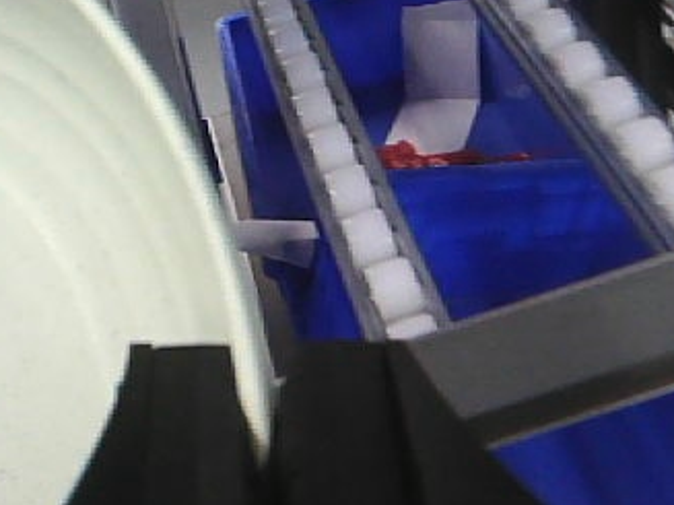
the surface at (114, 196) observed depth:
15.7 cm.
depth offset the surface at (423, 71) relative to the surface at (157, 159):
128.4 cm.
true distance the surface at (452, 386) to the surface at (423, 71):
104.3 cm.
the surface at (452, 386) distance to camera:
43.8 cm.
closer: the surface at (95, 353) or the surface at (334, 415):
The surface at (334, 415).
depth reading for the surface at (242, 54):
141.9 cm.
